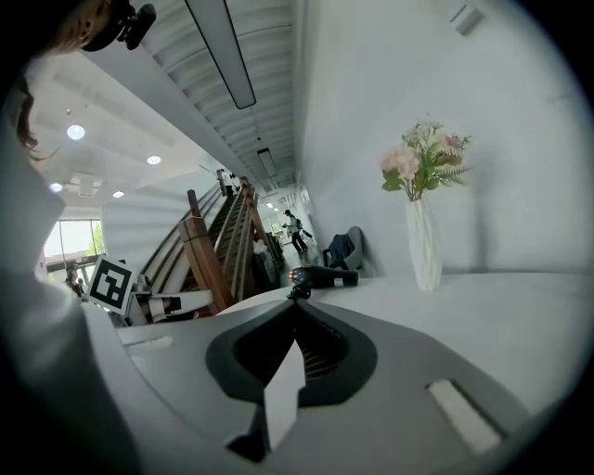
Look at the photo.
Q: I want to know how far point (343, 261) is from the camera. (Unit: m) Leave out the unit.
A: 1.02
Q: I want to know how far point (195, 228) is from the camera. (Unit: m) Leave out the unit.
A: 0.87
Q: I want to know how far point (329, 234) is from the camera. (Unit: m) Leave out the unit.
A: 2.35
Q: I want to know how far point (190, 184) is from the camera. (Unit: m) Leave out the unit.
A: 3.03
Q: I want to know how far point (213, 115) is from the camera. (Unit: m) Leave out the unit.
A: 1.25
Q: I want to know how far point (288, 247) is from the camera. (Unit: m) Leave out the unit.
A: 4.46
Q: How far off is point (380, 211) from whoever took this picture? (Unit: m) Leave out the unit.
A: 0.77
